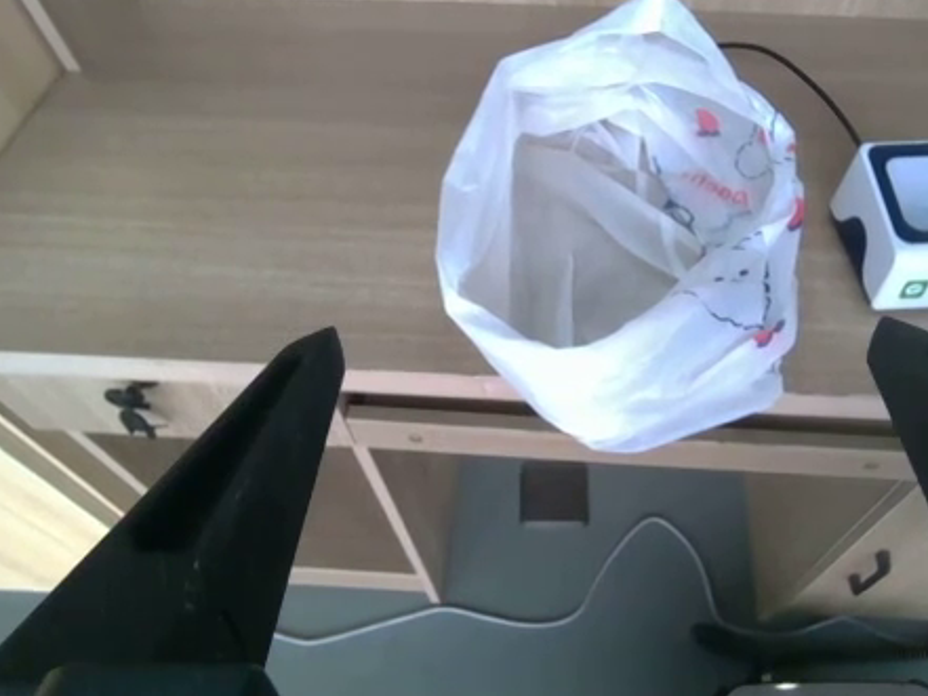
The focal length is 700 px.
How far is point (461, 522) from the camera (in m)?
1.146
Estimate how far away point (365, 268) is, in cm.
52.3
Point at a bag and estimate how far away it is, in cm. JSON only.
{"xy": [626, 202], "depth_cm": 54.5}
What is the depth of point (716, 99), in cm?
53.7
